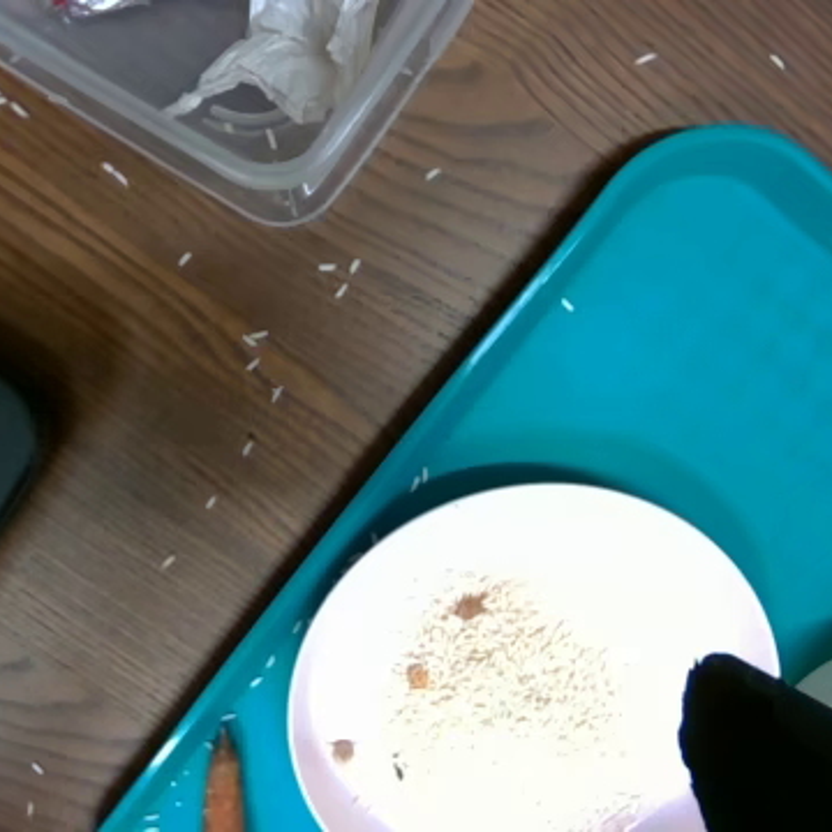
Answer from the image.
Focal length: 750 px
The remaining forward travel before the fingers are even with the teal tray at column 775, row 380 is 18.7 cm.
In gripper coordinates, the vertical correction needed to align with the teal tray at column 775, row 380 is 3.8 cm down.
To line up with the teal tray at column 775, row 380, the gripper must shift right.
